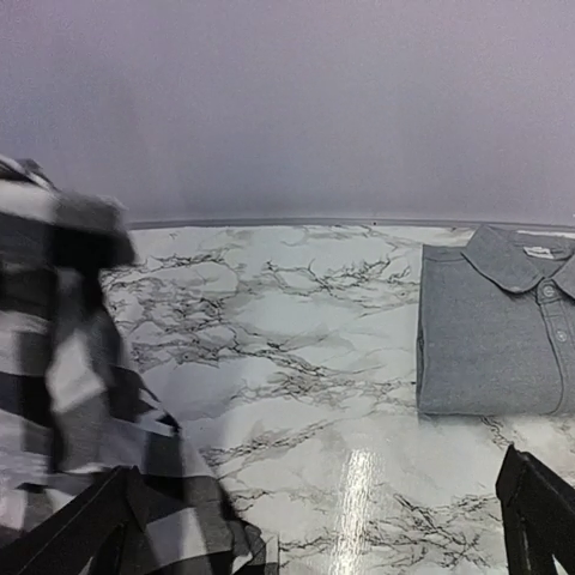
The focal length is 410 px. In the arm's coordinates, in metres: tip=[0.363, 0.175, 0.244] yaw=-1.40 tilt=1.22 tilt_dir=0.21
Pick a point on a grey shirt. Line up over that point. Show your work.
Grey shirt: at (538, 324)
Where the gripper would land: (352, 564)
Error right in the image ≈ 0.191 m
Error up in the image ≈ 0.184 m
Image right, in the arm's axes = (cos(yaw), sin(yaw)) = (cos(-1.40), sin(-1.40)) = (0.170, -0.985)
Image up, in the arm's axes = (-sin(yaw), cos(yaw)) = (0.985, 0.170)
Move = error right · image right + error up · image up = 0.191 · (0.170, -0.985) + 0.184 · (0.985, 0.170) = (0.214, -0.157) m
Goal = tip + move = (0.363, 0.175) + (0.214, -0.157) = (0.577, 0.018) m
Length of the move = √(0.214² + (-0.157)²) = 0.265 m
Lined up before the move (within 0.02 m)? 0.265 ≥ 0.02, so no
